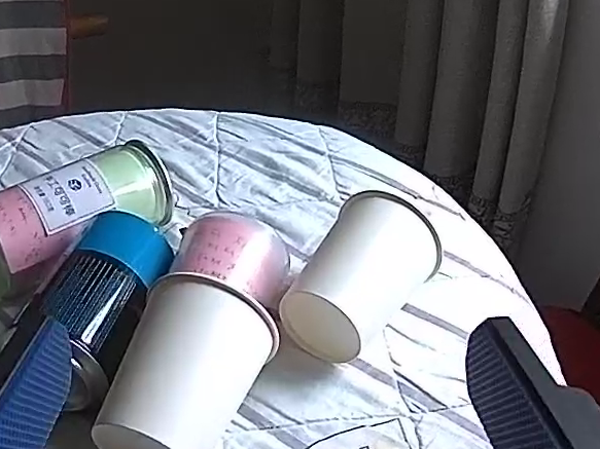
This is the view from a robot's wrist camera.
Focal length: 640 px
### What would you say the width of the white paper cup at (382, 249) is? Measure in cm. Answer in JSON.
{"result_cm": 5.7}

### Tell me how far into the scene the pink cup at (227, 249) sits, measured from the camera. Measure in cm. Answer in JSON.
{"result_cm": 34.9}

### Could you tell me how long the white paper cup at (382, 249) is in the real world? Measure in cm. Answer in JSON.
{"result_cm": 10.3}

